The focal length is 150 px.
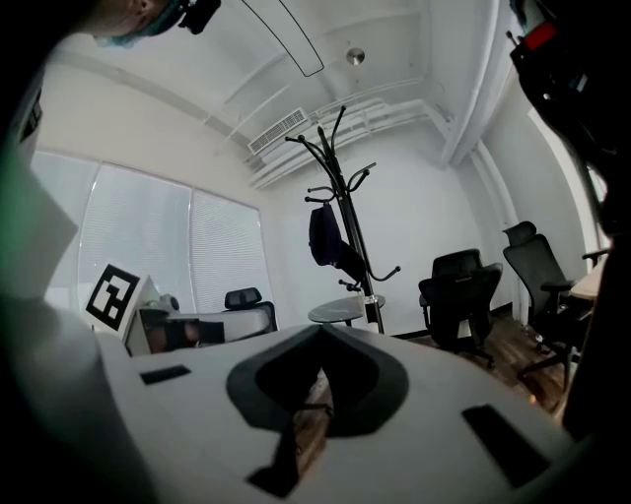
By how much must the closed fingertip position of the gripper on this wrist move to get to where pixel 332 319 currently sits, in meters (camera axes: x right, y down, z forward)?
(0.112, 0.497, 1.003)

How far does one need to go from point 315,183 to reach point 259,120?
4.374 ft

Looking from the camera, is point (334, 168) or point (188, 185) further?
point (188, 185)

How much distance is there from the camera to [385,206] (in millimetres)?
1765

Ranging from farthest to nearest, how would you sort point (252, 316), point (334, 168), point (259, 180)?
point (259, 180), point (334, 168), point (252, 316)

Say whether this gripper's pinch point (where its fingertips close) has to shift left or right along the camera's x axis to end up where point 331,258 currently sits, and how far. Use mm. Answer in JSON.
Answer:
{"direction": "right", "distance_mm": 45}

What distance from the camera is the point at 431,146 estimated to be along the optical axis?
152.8 cm

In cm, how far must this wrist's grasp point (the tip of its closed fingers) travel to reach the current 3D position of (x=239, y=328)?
7.5

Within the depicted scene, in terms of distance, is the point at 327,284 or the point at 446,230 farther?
the point at 327,284

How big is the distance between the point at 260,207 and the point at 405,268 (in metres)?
2.36

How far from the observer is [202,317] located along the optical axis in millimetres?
106

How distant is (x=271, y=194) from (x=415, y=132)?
261.9 cm

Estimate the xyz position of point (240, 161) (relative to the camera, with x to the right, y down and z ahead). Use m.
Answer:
(-1.362, -1.515, 2.159)

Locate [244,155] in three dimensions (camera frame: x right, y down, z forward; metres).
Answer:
(-1.369, -1.728, 2.263)

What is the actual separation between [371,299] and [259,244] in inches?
80.70

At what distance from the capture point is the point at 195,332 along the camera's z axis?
9.6 centimetres

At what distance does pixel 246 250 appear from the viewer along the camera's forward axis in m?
1.96

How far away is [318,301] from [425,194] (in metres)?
2.02

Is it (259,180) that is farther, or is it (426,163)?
(259,180)

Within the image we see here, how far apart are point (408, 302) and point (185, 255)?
2536mm

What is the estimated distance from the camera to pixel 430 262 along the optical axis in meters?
1.50

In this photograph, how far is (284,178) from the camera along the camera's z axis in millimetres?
2530

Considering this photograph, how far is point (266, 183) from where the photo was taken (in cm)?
229.1

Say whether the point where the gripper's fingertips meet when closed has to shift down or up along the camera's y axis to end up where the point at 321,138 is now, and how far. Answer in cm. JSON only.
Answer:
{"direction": "up", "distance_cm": 55.4}

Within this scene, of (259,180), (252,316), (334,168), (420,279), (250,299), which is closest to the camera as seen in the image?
(252,316)

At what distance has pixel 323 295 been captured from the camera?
203.9 cm

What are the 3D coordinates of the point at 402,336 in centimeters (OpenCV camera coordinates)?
(101.2, 105.1, 152.4)
